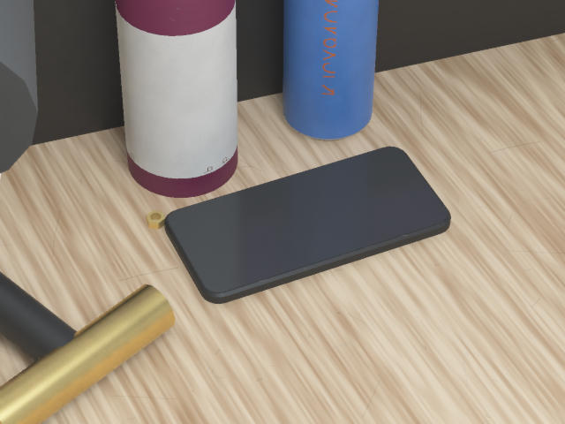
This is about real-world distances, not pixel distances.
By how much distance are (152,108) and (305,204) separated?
102 mm

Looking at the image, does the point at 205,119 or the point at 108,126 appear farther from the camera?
the point at 108,126

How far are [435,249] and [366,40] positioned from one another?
12.4 centimetres

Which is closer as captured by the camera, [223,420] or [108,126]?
[223,420]

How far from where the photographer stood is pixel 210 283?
35.75 inches

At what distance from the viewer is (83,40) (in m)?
0.959

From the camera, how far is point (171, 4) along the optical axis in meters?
0.873

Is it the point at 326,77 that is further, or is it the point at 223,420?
the point at 326,77

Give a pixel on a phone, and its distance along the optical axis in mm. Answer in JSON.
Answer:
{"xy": [305, 223], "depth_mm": 941}

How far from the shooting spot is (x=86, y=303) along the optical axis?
90.9cm

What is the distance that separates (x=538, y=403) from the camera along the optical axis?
2.827ft

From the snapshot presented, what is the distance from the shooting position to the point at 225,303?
2.983 feet

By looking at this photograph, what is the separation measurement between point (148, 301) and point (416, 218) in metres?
0.164

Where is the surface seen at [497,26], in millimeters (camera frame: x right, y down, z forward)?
(132, -114, 1055)

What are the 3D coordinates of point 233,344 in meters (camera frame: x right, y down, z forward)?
(-0.025, 0.068, 0.889)

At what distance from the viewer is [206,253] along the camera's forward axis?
924 mm

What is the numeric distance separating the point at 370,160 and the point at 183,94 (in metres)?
0.126

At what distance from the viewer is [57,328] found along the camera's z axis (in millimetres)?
862
